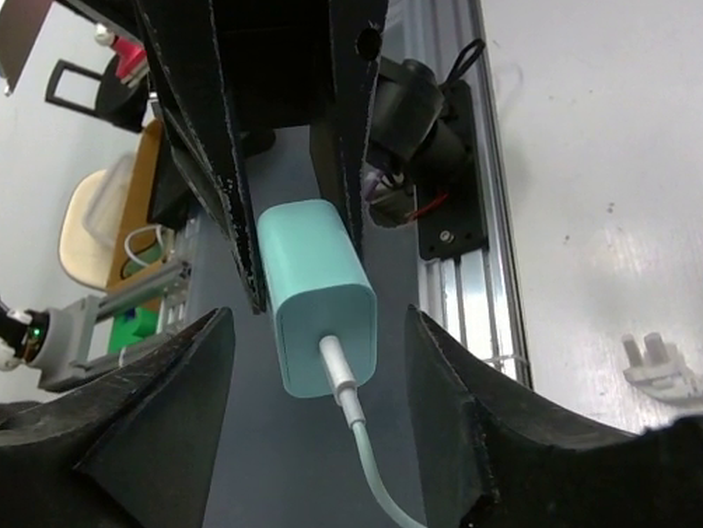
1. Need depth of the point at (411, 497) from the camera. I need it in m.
0.477m
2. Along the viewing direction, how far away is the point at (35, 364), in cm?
95.0cm
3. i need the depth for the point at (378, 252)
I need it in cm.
60.1cm
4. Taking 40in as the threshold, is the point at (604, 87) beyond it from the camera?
No
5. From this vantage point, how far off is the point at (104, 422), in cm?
7.3cm
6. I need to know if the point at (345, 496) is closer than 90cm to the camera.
Yes
